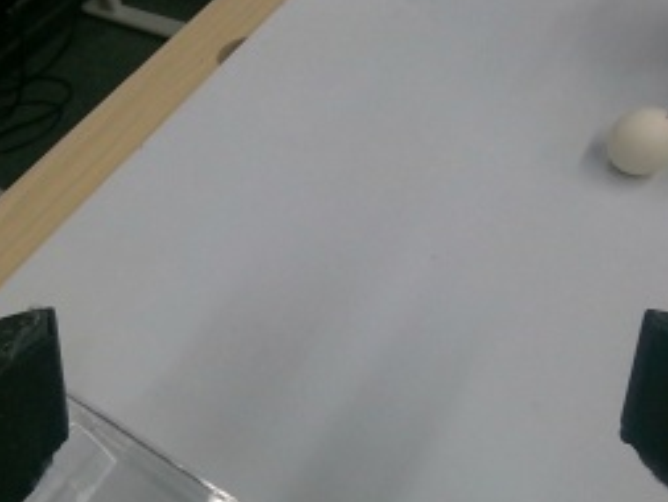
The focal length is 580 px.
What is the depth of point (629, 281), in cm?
32.5
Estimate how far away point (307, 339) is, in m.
0.341
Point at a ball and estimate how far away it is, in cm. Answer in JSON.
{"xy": [648, 141], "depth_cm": 33.3}
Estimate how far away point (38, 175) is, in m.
0.498
